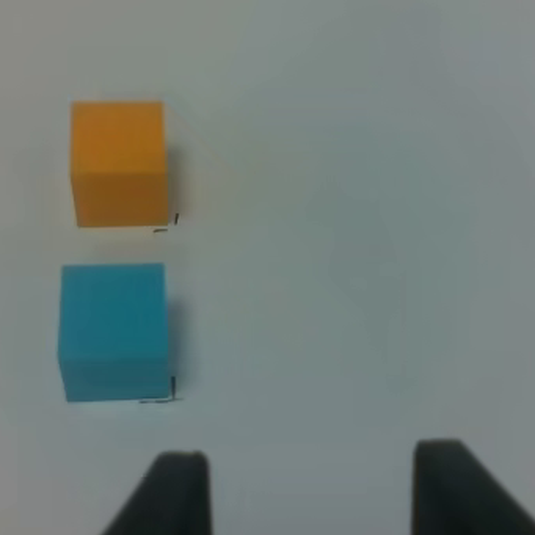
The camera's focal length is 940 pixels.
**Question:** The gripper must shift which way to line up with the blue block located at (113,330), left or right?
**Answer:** left

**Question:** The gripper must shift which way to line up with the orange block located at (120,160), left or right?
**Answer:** left

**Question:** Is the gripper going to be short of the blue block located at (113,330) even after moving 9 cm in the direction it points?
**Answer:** yes

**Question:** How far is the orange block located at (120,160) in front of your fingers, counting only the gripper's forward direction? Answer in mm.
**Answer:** 285 mm

